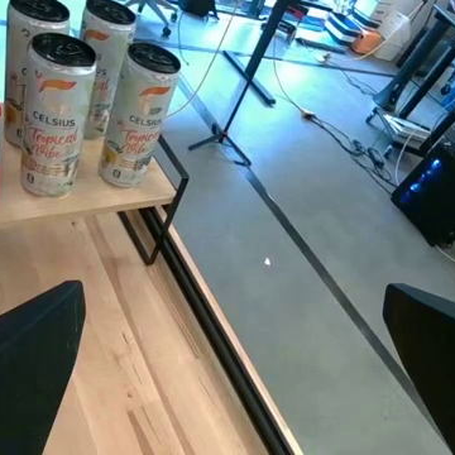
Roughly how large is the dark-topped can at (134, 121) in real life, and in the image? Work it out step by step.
Physical size ≈ 15.9 cm
Opposite edges: (115, 185), (157, 47)
Apparent size = √((157 - 115)² + (185 - 47)²) = 144 px
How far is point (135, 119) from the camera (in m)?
0.422
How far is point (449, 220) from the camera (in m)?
2.559
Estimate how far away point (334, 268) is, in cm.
215.0
